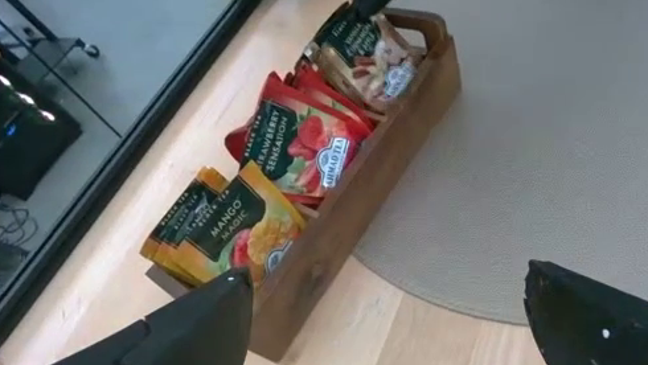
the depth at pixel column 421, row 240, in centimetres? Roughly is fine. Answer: Pixel column 421, row 240 sits about 27 centimetres away.
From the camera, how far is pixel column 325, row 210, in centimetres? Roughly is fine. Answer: It's 25 centimetres away.
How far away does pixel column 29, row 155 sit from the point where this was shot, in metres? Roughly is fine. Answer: It's roughly 2.03 metres from the lens.
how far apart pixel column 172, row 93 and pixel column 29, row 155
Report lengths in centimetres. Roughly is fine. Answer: ~198 centimetres
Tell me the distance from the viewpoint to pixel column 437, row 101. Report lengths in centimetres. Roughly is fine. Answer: The camera is 31 centimetres from pixel column 437, row 101.
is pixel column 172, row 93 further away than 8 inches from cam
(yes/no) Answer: yes
